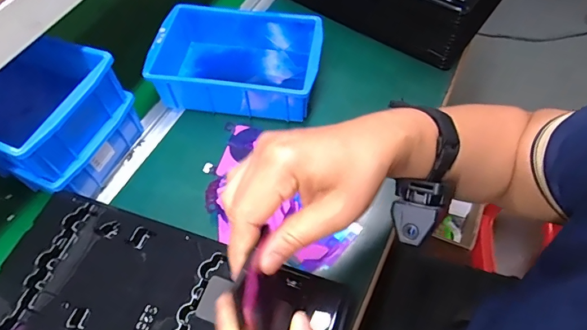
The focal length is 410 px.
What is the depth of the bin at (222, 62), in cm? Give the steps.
Opposite edges: (148, 51), (318, 70)
Real size ≈ 22.4 cm
Size in the image = √((318 - 148)² + (70 - 51)²) = 171 px
Distance = focal length · real size / size in the image = 410 · 22.4 / 171 = 53.7 cm
